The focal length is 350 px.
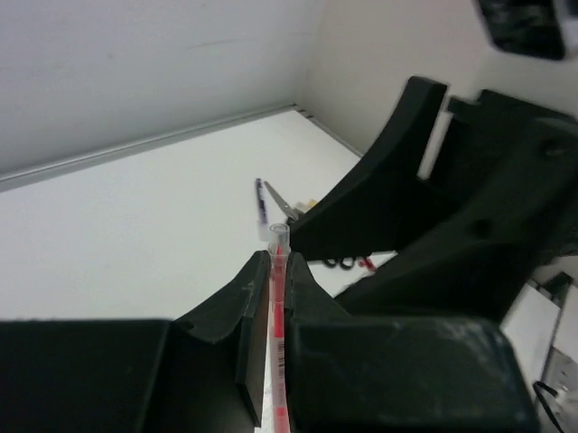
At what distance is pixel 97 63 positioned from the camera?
53.4cm

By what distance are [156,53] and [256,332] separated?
0.628 m

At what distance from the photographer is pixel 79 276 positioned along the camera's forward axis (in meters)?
0.424

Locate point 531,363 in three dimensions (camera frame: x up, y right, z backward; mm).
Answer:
(-217, 366, -531)

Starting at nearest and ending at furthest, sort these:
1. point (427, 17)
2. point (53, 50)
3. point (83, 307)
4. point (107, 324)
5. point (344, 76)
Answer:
point (107, 324), point (83, 307), point (53, 50), point (427, 17), point (344, 76)

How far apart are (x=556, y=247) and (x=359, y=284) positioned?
0.221 feet

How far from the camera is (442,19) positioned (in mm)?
662

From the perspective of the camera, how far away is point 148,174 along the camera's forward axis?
57.6cm

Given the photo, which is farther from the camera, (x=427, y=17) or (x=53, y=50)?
(x=427, y=17)

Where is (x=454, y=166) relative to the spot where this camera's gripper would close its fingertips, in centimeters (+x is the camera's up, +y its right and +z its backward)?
(4.3, 8.4, -1.9)

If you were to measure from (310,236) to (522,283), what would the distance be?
9.4 centimetres

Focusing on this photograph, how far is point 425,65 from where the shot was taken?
0.717 meters

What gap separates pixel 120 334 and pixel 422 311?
0.412 ft

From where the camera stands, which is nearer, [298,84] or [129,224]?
[129,224]

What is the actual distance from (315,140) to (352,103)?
0.518 feet

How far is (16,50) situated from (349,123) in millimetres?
670

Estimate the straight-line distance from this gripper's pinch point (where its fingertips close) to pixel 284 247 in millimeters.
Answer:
12

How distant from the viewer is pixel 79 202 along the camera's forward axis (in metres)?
0.498

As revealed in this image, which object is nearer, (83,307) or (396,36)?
(83,307)

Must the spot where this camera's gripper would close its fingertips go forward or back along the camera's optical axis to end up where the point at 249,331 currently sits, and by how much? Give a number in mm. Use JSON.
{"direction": "back", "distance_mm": 69}

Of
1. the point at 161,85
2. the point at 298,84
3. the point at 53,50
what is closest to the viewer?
the point at 53,50

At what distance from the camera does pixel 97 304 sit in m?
0.408

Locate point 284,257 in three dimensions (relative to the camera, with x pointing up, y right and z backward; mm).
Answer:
(-14, -3, -138)

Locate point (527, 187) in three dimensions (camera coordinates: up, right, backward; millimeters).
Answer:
(11, 77, -114)

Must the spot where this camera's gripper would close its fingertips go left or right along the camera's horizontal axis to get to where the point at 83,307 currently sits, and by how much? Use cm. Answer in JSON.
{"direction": "left", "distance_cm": 23.3}

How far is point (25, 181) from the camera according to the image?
0.508m

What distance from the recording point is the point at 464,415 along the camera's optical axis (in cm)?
2.9
